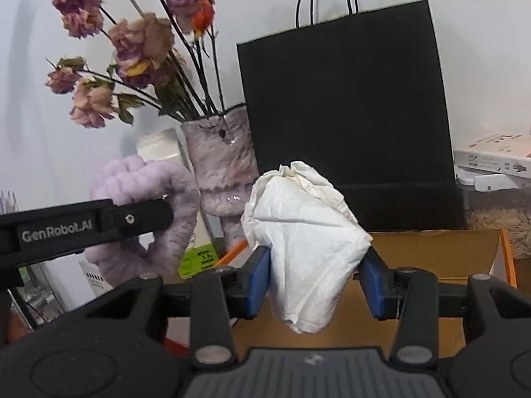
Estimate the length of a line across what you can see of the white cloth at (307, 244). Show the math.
Actual size ≈ 3.8 cm
Edge pixels: (271, 260), (357, 224)
Apparent size = √((357 − 271)² + (260 − 224)²) = 93 px
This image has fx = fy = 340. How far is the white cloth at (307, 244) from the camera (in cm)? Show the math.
Distance = focal length × actual size ÷ apparent size = 340 × 3.8 ÷ 93 = 13.9 cm
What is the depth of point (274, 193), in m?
0.15
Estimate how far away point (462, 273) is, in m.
0.38
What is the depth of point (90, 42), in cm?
65.5
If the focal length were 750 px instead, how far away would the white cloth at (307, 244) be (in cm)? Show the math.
Distance = focal length × actual size ÷ apparent size = 750 × 3.8 ÷ 93 = 30.6 cm
